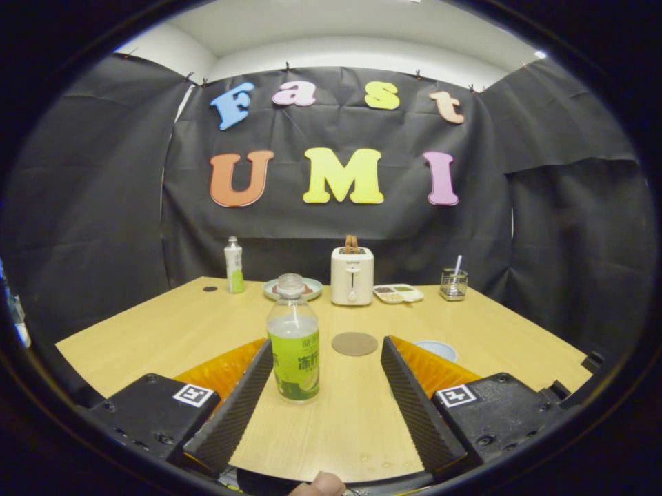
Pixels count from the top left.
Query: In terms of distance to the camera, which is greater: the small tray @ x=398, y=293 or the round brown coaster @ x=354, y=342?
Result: The small tray
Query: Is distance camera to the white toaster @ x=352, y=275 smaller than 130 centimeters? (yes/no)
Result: Yes
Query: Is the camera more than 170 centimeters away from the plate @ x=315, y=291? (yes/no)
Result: No
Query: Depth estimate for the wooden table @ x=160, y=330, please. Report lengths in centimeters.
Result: 35.5 centimeters
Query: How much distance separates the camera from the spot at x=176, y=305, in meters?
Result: 0.514 meters
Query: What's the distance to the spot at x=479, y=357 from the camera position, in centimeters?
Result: 29.2 centimeters
